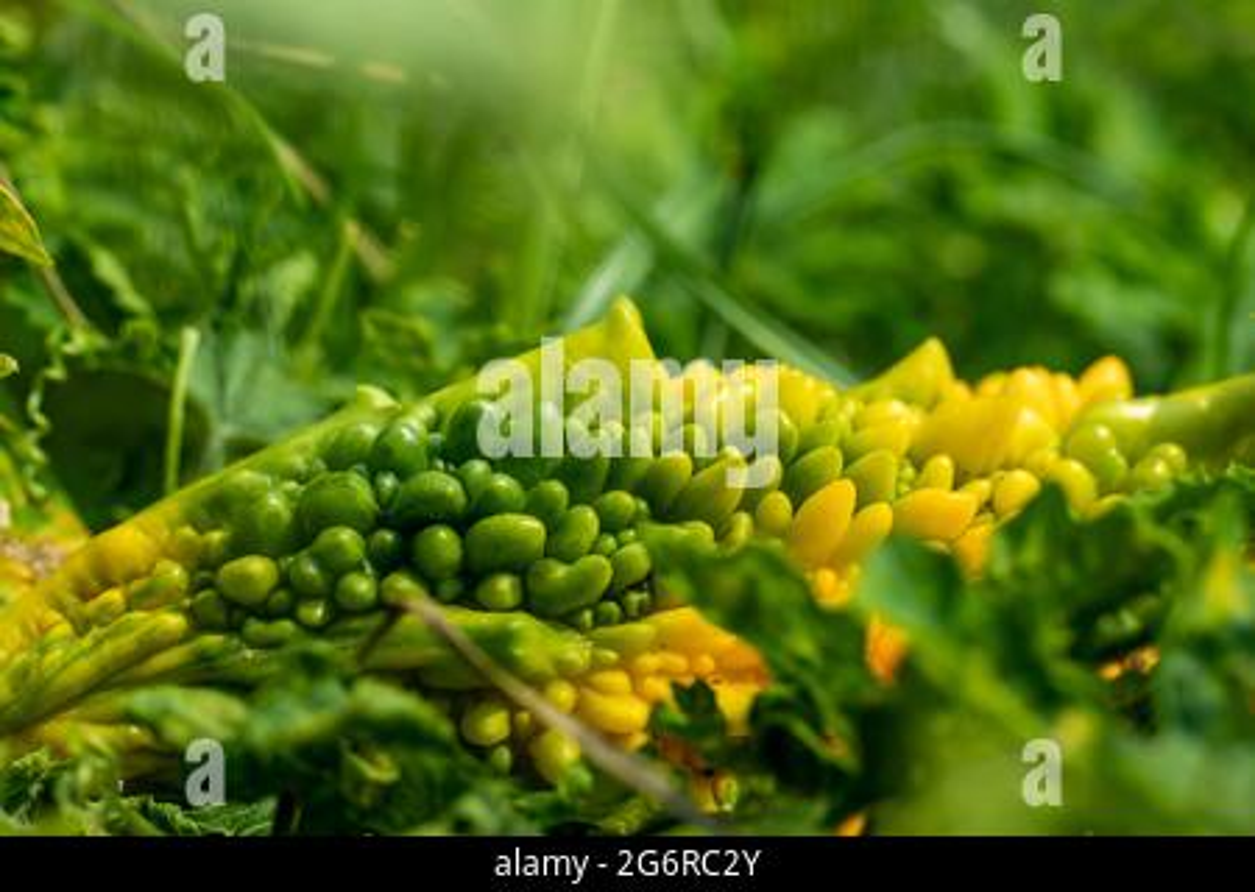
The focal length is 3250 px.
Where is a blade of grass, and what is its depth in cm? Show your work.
Pixel: (720, 296)
Edges: (592, 168), (852, 383)
Span in pixels = sqrt((852 - 592)^2 + (383 - 168)^2) = 337 px
Actual span ≈ 4.2 cm
Depth = focal length * actual span / span in pixels = 3250 * 4.2 / 337 = 40.5 cm
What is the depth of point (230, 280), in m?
0.393
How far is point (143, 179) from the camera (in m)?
0.431
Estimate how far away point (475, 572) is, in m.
0.311
